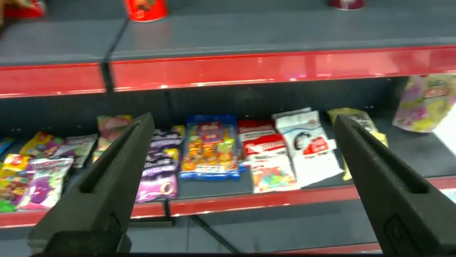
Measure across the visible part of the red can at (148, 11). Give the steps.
Real size ≈ 6.6 cm
Edge pixels: (127, 11), (167, 11)
Size in pixels = 167 - 127 = 40 px
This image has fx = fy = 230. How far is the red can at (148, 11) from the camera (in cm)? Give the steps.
Distance = focal length · real size / size in pixels = 230 · 6.6 / 40 = 38.0 cm
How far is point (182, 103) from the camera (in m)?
0.74
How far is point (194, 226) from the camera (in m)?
0.95
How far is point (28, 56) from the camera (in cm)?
31.6
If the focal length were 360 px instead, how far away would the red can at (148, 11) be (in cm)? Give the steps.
Distance = focal length · real size / size in pixels = 360 · 6.6 / 40 = 59.4 cm
